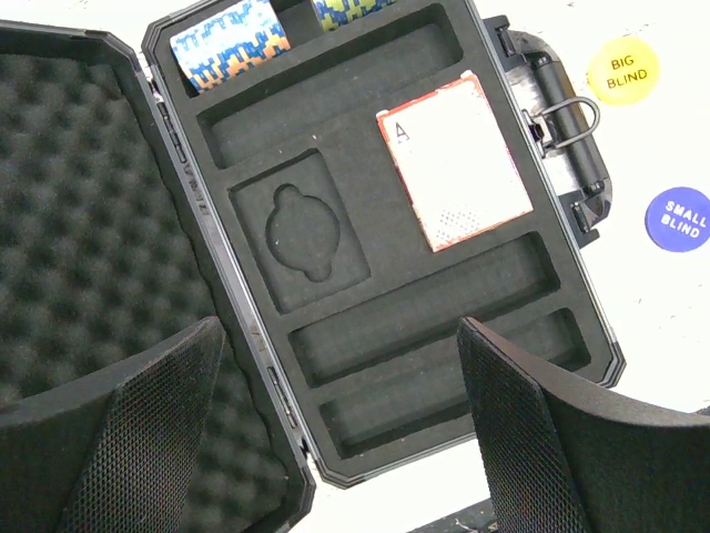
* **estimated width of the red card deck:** 0.07 metres
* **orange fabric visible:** No
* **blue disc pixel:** (679, 218)
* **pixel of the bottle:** Bottle not visible
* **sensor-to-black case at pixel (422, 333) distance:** 0.30 metres
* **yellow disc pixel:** (626, 70)
